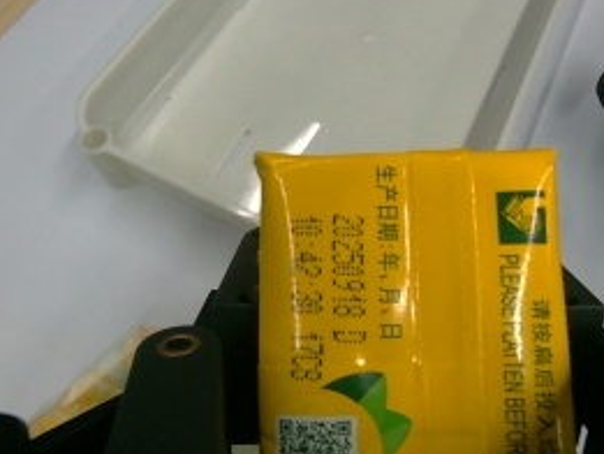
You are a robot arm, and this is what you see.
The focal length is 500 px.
the depth at the point at (x=193, y=179)?
Options: 28.7 centimeters | 14.3 centimeters | 7.1 centimeters
Answer: 28.7 centimeters
Which one is deeper in the image, the point at (x=278, y=112) or the point at (x=31, y=15)?
Options: the point at (x=278, y=112) | the point at (x=31, y=15)
Answer: the point at (x=31, y=15)
Taking 50 centimeters as the threshold, is the point at (x=600, y=45) beyond it from the camera?
Options: No | Yes
Answer: No
How far would I have to move to get from the point at (x=600, y=45) to the point at (x=278, y=112) in a straight line?
Options: 21.6 centimeters | 10.2 centimeters
Answer: 21.6 centimeters
Could you tell me how far apart the point at (x=595, y=225) and the point at (x=31, y=15) really are?
Options: 38.2 centimeters | 18.8 centimeters
Answer: 38.2 centimeters
What depth would a depth sensor at the camera report for the point at (x=595, y=225)?
Options: 15.6 centimeters | 26.4 centimeters
Answer: 26.4 centimeters
